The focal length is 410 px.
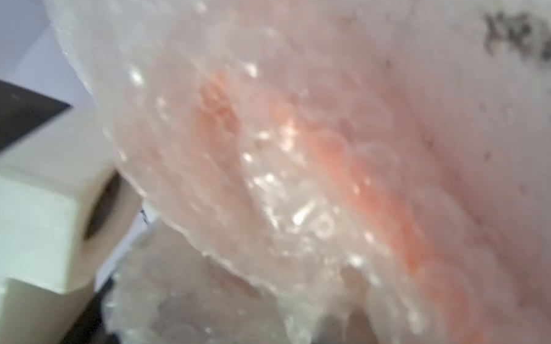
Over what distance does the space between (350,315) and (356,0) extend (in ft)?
0.19

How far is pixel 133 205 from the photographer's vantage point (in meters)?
0.12

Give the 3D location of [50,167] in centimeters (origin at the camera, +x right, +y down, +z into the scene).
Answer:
(-4.8, -0.2, 9.9)

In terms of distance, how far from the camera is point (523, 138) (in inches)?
2.36

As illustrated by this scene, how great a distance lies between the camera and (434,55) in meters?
0.07

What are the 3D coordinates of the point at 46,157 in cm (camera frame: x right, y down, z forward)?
(-4.9, -0.4, 10.0)

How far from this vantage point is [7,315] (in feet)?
0.37

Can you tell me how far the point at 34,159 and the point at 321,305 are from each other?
2.70 inches

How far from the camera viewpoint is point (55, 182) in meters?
0.10

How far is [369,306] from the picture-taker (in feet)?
0.26

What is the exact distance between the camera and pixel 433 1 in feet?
0.20

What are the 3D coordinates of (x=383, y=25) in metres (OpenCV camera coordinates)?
(0.021, -0.026, 0.074)

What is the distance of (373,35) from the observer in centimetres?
7.7

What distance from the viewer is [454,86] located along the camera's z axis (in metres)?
0.07

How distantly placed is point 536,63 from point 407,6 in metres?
0.02
